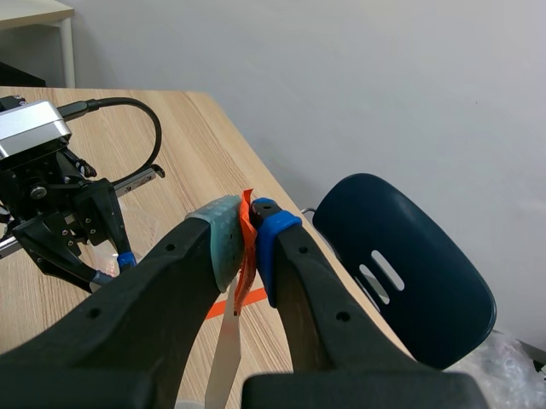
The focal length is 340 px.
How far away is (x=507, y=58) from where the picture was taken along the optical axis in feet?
2.939

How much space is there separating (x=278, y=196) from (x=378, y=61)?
572 mm

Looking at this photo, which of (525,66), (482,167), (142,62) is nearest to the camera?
(525,66)

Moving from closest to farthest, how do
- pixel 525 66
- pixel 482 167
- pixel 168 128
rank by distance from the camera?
pixel 168 128 < pixel 525 66 < pixel 482 167

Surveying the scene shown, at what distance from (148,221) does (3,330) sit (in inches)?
9.79

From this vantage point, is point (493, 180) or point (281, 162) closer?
point (493, 180)

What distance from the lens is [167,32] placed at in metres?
1.132

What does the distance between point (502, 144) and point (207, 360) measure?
1.061 metres

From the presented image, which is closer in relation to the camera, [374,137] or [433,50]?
[433,50]

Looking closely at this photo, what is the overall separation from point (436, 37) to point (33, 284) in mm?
1075

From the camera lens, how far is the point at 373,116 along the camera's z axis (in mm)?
1104

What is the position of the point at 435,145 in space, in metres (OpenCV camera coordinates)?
(0.518, -0.190, 1.096)

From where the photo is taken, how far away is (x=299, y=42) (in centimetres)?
104.5

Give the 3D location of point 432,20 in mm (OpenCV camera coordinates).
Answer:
(421, -501, 903)

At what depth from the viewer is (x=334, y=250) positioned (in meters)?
0.868

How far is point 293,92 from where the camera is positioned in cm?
114.3

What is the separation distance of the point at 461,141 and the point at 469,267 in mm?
560

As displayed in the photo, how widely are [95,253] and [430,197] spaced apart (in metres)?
1.096

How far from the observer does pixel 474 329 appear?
60.1 centimetres

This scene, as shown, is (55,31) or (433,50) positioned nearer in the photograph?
(433,50)

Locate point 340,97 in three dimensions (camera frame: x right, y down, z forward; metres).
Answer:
(0.207, -0.349, 1.104)

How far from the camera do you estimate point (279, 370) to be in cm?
46.8

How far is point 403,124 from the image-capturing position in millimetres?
1090
